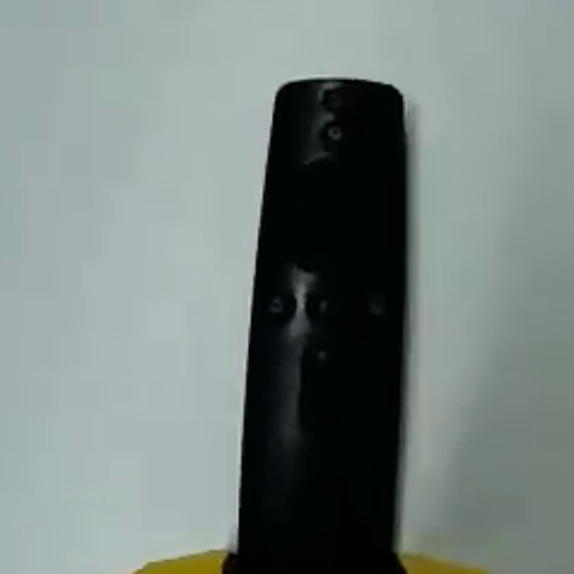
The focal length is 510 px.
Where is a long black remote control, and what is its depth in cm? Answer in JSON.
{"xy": [321, 360], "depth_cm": 11.3}
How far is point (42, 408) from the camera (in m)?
0.136
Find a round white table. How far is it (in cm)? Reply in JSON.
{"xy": [8, 162], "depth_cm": 15.4}
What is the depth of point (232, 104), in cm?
15.3
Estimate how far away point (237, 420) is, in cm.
13.3
